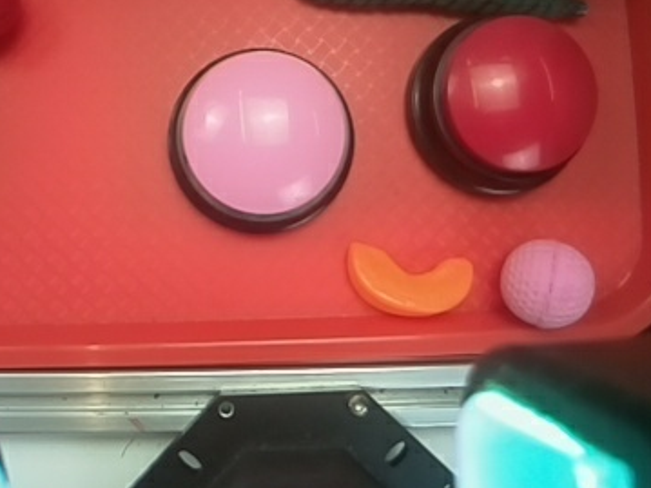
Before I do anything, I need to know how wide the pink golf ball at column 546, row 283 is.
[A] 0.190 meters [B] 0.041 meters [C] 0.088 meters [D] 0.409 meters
[B] 0.041 meters
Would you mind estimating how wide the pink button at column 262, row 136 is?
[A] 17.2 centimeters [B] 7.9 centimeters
[B] 7.9 centimeters
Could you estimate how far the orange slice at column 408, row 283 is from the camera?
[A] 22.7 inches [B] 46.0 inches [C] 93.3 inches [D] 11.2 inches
[D] 11.2 inches
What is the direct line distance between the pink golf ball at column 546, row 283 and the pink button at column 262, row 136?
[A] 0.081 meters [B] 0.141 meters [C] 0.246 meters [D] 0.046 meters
[B] 0.141 meters
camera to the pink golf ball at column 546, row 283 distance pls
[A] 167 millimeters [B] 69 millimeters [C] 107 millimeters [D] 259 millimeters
[D] 259 millimeters
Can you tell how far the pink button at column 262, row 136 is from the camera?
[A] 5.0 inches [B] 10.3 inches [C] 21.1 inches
[B] 10.3 inches
